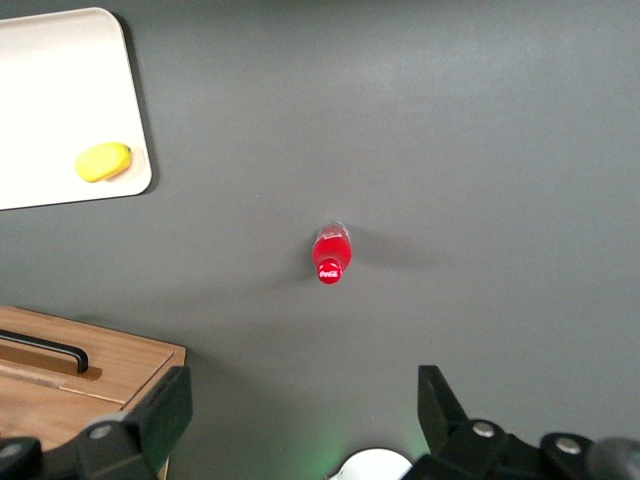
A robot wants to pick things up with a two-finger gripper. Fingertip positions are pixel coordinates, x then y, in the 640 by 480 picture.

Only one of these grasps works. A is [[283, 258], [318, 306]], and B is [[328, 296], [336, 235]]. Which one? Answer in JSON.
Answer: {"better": "B", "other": "misses"}

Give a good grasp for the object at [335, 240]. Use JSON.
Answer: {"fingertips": [[321, 235], [344, 291]]}

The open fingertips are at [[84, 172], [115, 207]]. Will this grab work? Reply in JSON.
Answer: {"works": false, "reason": "finger_hits_object"}

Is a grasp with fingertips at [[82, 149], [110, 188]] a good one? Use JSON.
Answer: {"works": true}

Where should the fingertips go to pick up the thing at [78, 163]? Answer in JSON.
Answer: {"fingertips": [[96, 141], [121, 181]]}

